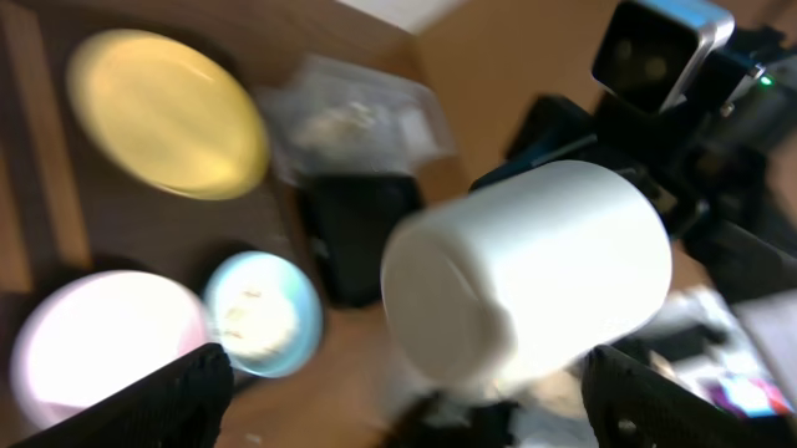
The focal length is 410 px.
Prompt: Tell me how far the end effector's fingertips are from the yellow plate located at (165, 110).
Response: 43.9 centimeters

